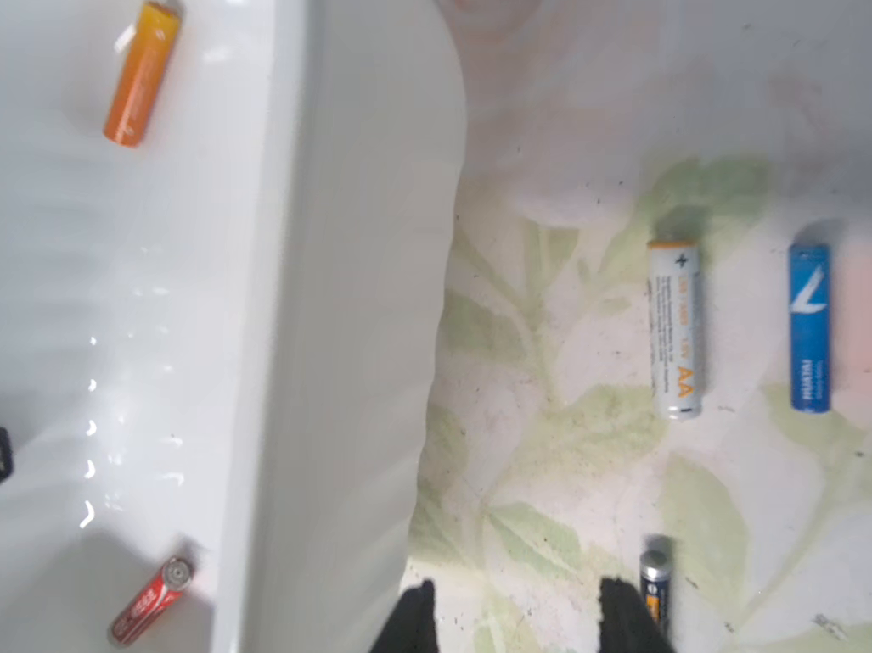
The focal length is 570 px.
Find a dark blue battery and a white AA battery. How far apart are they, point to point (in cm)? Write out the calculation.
Dark blue battery: pixel (810, 258), depth ~ 15.0 cm
White AA battery: pixel (674, 258), depth ~ 15.4 cm
Offset across the image ~ 3.4 cm
Depth offset = 15.4 - 15.0 = 0.4 cm
Distance = sqrt(offset across the image**2 + depth offset**2) = sqrt(3.4**2 + 0.4**2) = 3.4 cm
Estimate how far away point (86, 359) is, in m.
0.216
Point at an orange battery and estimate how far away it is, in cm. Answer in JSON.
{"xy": [159, 14], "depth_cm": 18.9}
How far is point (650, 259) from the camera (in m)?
0.159
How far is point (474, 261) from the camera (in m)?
0.187
